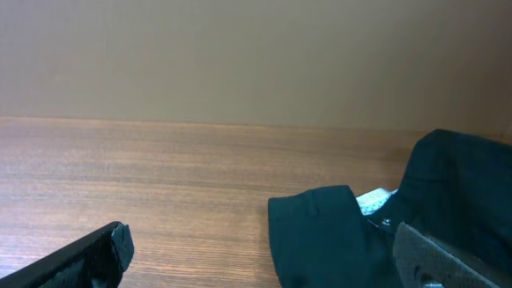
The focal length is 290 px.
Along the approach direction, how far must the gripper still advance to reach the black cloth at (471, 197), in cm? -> 19.9 centimetres
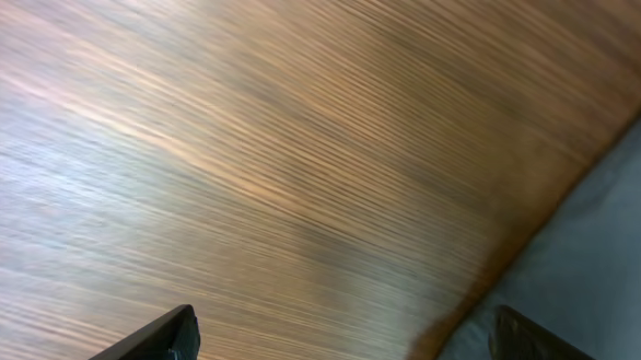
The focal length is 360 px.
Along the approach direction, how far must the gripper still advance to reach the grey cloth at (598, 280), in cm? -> 9.7 centimetres
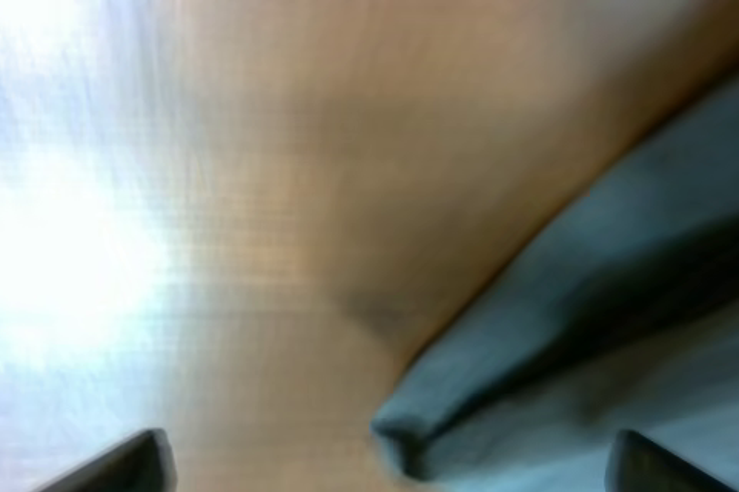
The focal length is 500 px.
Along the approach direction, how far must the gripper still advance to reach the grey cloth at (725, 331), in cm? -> 4.6 centimetres
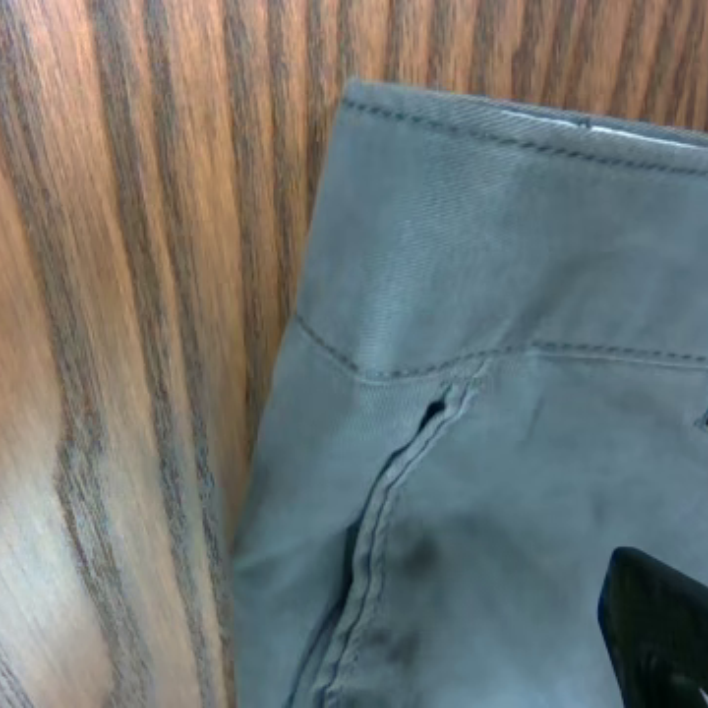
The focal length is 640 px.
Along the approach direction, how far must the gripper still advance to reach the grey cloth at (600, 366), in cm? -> 4.5 centimetres
